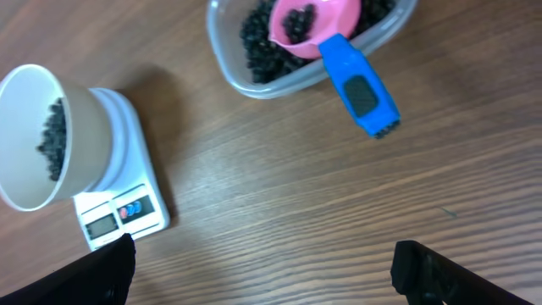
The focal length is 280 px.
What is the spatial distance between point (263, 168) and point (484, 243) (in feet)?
0.676

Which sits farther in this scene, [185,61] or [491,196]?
[185,61]

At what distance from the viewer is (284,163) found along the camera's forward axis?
0.958ft

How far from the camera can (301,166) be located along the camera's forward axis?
28.4 centimetres

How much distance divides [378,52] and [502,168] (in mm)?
140

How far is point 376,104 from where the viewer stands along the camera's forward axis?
0.531ft

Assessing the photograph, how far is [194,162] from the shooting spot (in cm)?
34.0

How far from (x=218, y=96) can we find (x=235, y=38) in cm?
8.1

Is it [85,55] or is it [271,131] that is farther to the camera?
[85,55]

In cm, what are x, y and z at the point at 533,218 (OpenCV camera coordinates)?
(20.4, 5.1, 20.9)

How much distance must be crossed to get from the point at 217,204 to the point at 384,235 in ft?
0.605

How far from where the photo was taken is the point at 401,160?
246mm

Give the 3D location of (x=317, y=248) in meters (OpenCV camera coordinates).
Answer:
(0.050, 0.098, 0.277)

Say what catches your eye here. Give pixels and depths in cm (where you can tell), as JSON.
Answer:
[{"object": "tub", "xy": [254, 85]}, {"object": "pink scoop", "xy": [308, 24], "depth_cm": 24.9}]

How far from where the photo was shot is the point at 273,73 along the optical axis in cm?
26.0

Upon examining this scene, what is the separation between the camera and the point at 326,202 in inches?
10.77

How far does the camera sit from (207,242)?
332 mm

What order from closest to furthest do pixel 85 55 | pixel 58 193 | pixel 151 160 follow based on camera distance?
pixel 58 193, pixel 151 160, pixel 85 55
